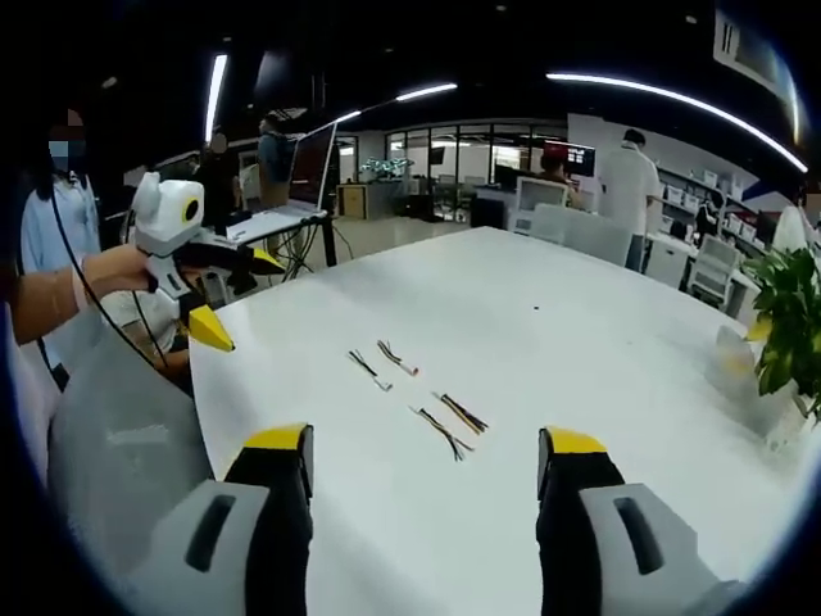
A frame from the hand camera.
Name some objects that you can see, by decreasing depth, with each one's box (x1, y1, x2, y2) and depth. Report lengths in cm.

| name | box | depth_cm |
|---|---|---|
| computer monitor | [566, 145, 595, 177] | 253.5 |
| white office chair | [516, 177, 568, 213] | 209.4 |
| white office chair | [564, 208, 632, 267] | 87.2 |
| computer monitor | [289, 123, 336, 210] | 65.6 |
| white desk | [227, 205, 327, 244] | 61.3 |
| white desk | [191, 228, 794, 616] | 35.8 |
| small wire bundle | [434, 393, 489, 435] | 28.2 |

